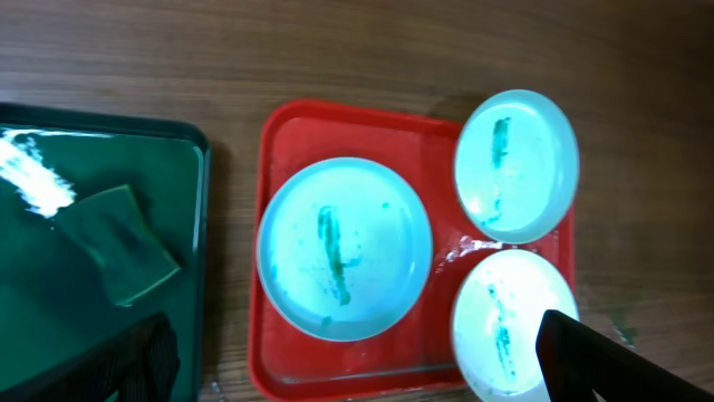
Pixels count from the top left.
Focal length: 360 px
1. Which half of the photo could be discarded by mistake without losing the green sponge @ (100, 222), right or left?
right
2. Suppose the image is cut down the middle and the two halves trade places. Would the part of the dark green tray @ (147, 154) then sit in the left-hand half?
no
